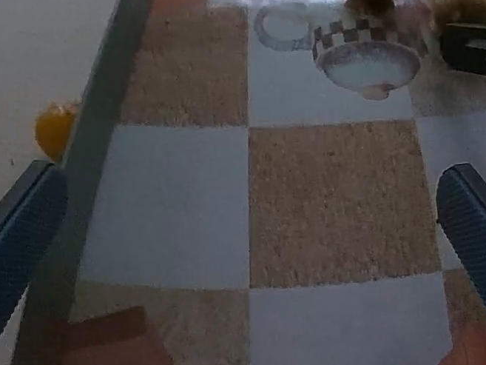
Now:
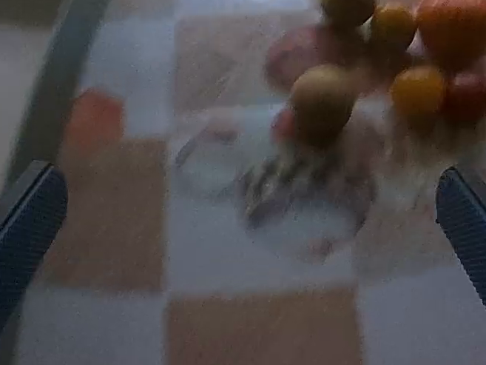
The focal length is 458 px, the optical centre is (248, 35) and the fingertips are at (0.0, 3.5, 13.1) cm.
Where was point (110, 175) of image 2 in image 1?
[194, 34]
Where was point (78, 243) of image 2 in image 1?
[165, 88]
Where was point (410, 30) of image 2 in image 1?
out of view
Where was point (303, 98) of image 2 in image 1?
out of view
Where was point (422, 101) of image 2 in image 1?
out of view
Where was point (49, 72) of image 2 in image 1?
out of view
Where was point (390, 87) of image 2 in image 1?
out of view
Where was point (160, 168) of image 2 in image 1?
[239, 26]
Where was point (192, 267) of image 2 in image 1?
[270, 102]
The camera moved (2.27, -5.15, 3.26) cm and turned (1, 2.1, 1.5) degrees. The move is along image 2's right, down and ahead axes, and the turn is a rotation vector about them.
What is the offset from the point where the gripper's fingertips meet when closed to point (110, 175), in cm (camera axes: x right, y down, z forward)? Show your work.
Match in image 1: (194, 34)
Lens distortion: too large to triangulate
Depth ≈ 16.5 cm
Right of the camera ≈ -5.3 cm
Down from the camera ≈ 5.4 cm
Offset = (right, down, depth) - fingertips = (-5.3, 5.4, 16.5) - (0.0, 3.5, 13.1) = (-5.3, 1.9, 3.4) cm
Between the fingers? no
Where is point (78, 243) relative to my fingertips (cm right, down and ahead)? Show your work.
Match in image 1: (165, 88)
Lens distortion: too large to triangulate
Depth ≈ 14.7 cm
Right of the camera ≈ -6.2 cm
Down from the camera ≈ 7.6 cm
Offset = (right, down, depth) - fingertips = (-6.2, 7.6, 14.7) - (0.0, 3.5, 13.1) = (-6.2, 4.1, 1.6) cm
Between the fingers? no
